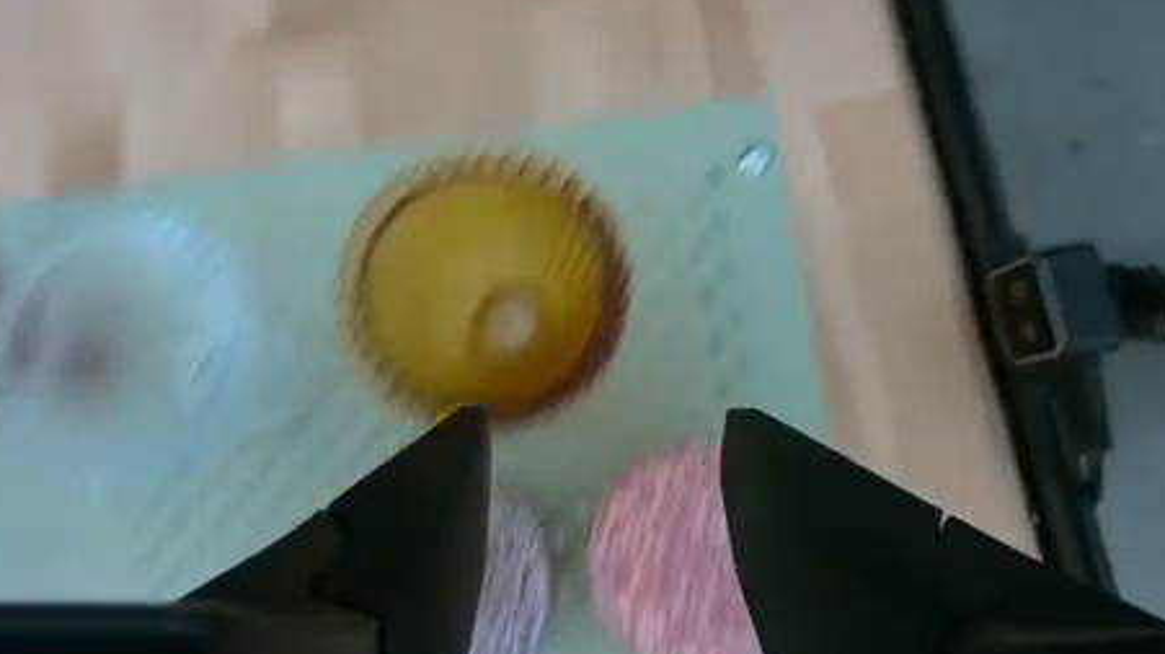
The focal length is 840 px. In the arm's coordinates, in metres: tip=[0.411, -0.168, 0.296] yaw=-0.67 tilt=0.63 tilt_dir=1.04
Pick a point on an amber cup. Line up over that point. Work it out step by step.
Amber cup: at (484, 290)
Going straight down, the gripper lands at: (615, 492)
Offset right in the picture ≈ -0.028 m
Offset up in the picture ≈ 0.044 m
Picture right, in the arm's axes = (cos(yaw), sin(yaw)) = (cos(-0.67), sin(-0.67)) = (0.784, -0.621)
Picture up, in the arm's axes = (-sin(yaw), cos(yaw)) = (0.621, 0.784)
Move = offset right × picture right + offset up × picture up = -0.028 × (0.784, -0.621) + 0.044 × (0.621, 0.784) = (0.005, 0.052) m
Goal = tip + move = (0.411, -0.168) + (0.005, 0.052) = (0.416, -0.116) m
Distance to move = √(0.005² + 0.052²) = 0.052 m
Lined up before the move (within 0.02 m)? 0.052 ≥ 0.02, so no
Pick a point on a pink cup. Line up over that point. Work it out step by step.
Pink cup: at (688, 564)
Going straight down, the gripper lands at: (615, 492)
Offset right in the picture ≈ 0.019 m
Offset up in the picture ≈ -0.019 m
Picture right, in the arm's axes = (cos(yaw), sin(yaw)) = (cos(-0.67), sin(-0.67)) = (0.784, -0.621)
Picture up, in the arm's axes = (-sin(yaw), cos(yaw)) = (0.621, 0.784)
Move = offset right × picture right + offset up × picture up = 0.019 × (0.784, -0.621) + (-0.019) × (0.621, 0.784) = (0.003, -0.027) m
Goal = tip + move = (0.411, -0.168) + (0.003, -0.027) = (0.414, -0.195) m
Distance to move = √(0.003² + (-0.027)²) = 0.027 m
Lined up before the move (within 0.02 m)? 0.027 ≥ 0.02, so no
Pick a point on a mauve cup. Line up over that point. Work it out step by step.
Mauve cup: at (515, 585)
Going straight down, the gripper lands at: (615, 492)
Offset right in the picture ≈ -0.028 m
Offset up in the picture ≈ -0.025 m
Picture right, in the arm's axes = (cos(yaw), sin(yaw)) = (cos(-0.67), sin(-0.67)) = (0.784, -0.621)
Picture up, in the arm's axes = (-sin(yaw), cos(yaw)) = (0.621, 0.784)
Move = offset right × picture right + offset up × picture up = -0.028 × (0.784, -0.621) + (-0.025) × (0.621, 0.784) = (-0.037, -0.002) m
Goal = tip + move = (0.411, -0.168) + (-0.037, -0.002) = (0.374, -0.170) m
Distance to move = √((-0.037)² + (-0.002)²) = 0.037 m
Lined up before the move (within 0.02 m)? 0.037 ≥ 0.02, so no
